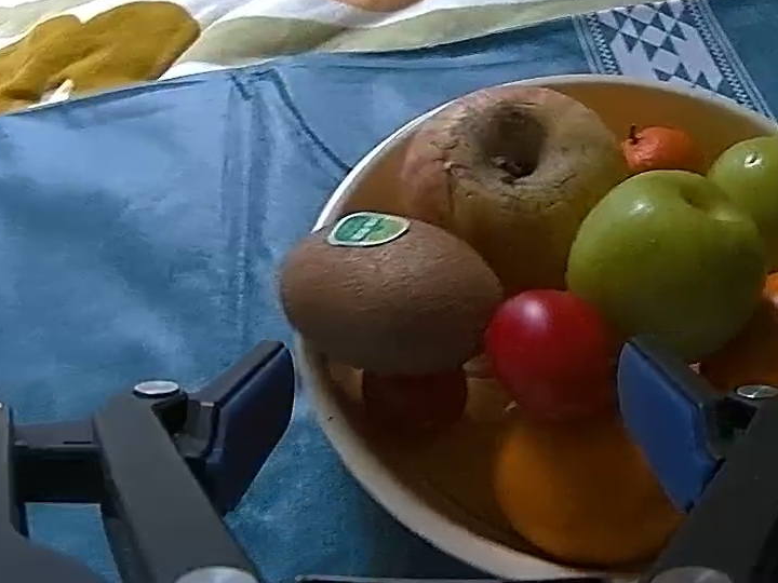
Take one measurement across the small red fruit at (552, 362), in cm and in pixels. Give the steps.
Physical size: about 3.2 cm
Edges: (552, 289), (552, 419)
Apparent size = 419 - 289 = 130 px
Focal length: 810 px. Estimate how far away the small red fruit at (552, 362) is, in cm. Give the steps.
Distance = focal length * physical size / apparent size = 810 * 3.2 / 130 = 19.9 cm
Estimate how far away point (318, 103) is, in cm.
36.1
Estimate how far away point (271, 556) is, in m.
0.21
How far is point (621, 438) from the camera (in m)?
0.19
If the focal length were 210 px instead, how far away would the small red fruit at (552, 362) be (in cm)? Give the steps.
Distance = focal length * physical size / apparent size = 210 * 3.2 / 130 = 5.2 cm
